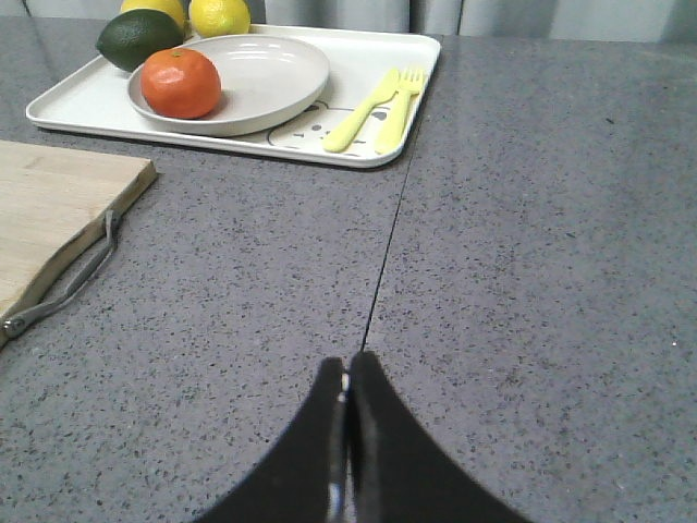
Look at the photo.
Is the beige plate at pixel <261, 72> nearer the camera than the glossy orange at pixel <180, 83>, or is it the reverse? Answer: The glossy orange.
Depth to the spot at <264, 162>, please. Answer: 46.4cm.
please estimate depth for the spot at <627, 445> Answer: 26.4cm.
